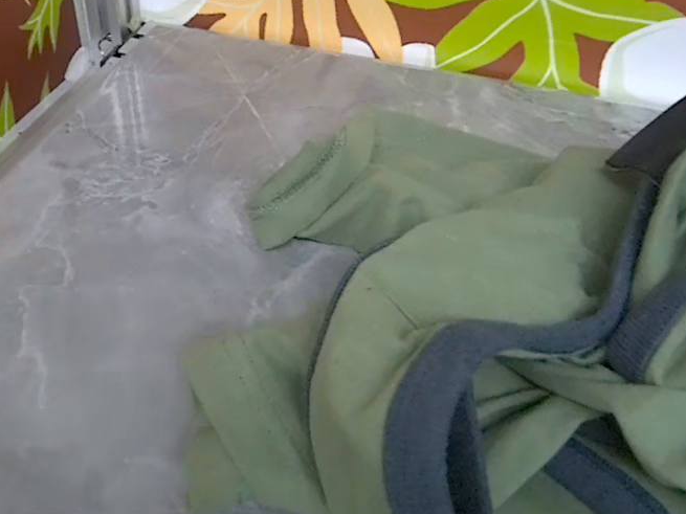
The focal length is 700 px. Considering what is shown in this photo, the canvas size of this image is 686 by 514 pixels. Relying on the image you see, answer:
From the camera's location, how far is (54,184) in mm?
358

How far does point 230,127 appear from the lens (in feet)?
1.331

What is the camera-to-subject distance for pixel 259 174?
37.5cm

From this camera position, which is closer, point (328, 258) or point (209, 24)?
point (328, 258)

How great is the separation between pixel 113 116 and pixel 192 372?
0.710 feet

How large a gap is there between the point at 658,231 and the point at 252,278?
0.548 ft

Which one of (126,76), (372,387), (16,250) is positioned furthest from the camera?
(126,76)

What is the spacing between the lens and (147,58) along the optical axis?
1.502ft

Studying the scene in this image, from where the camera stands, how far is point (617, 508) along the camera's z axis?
0.724ft

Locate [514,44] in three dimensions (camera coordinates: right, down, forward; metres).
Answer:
(0.115, -0.138, 0.484)

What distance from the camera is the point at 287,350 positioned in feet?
0.826

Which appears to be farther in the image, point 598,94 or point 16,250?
point 598,94

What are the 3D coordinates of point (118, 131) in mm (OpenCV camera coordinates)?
(-132, -69, 396)

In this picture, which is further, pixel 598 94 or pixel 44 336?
pixel 598 94

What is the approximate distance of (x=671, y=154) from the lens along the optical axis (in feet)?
0.816

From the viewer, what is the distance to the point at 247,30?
527 millimetres

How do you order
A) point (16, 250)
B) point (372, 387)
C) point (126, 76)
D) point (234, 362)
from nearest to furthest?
point (372, 387)
point (234, 362)
point (16, 250)
point (126, 76)

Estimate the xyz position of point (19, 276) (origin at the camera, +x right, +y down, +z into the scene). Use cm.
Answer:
(-14.8, 0.8, 31.1)

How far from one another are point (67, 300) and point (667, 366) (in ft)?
0.762

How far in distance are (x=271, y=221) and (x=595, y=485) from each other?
0.544 feet

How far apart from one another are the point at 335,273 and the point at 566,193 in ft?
0.346

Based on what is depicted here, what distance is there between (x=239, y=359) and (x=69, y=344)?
8.7 cm

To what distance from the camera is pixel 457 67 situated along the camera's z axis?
0.503m
